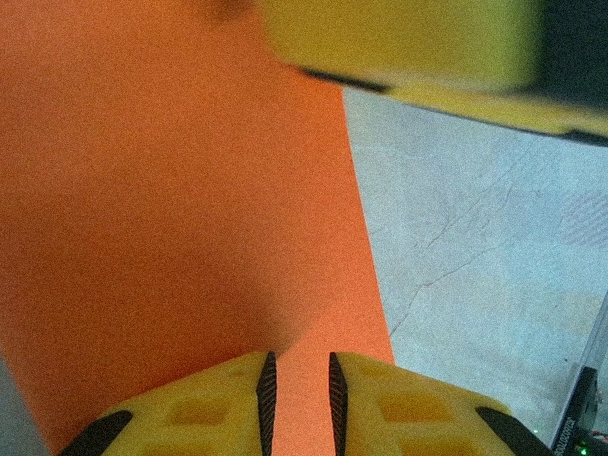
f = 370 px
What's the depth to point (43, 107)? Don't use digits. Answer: sixty millimetres
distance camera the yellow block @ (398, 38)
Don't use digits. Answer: thirty-eight millimetres
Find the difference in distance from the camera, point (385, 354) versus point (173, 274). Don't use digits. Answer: fifty-seven millimetres
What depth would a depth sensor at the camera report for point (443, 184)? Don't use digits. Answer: one hundred fifty-one millimetres
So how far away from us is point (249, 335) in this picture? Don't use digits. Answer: ninety-one millimetres
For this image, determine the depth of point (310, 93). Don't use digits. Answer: ninety-eight millimetres
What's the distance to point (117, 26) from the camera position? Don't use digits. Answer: sixty-six millimetres
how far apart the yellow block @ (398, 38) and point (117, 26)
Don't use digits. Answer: fifty-four millimetres
